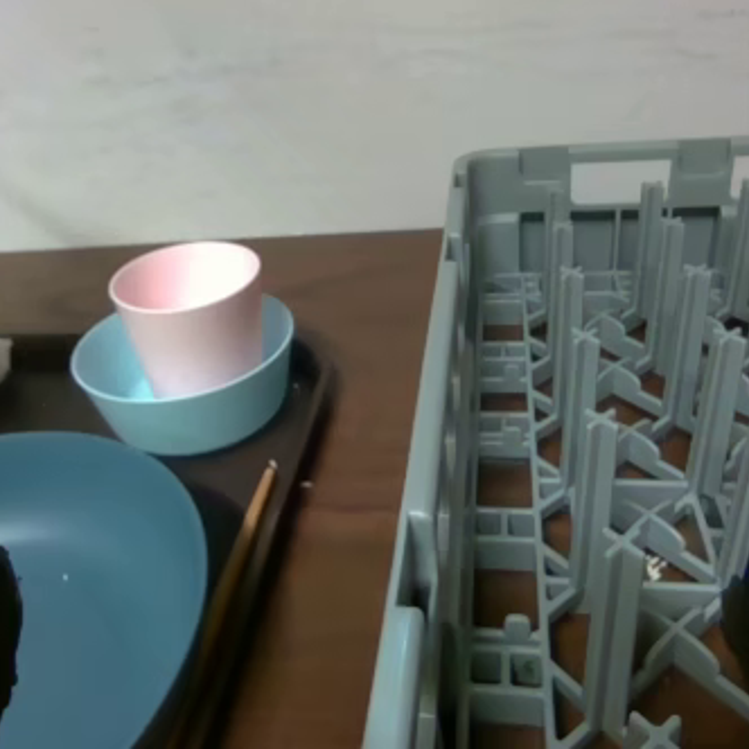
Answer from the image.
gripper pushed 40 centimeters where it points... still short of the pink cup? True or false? False.
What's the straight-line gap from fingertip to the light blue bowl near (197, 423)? Approximately 27.8 centimeters.
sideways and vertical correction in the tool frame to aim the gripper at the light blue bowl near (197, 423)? Left by 8.3 centimeters and down by 11.6 centimeters.
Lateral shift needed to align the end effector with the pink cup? Left by 7.0 centimeters.
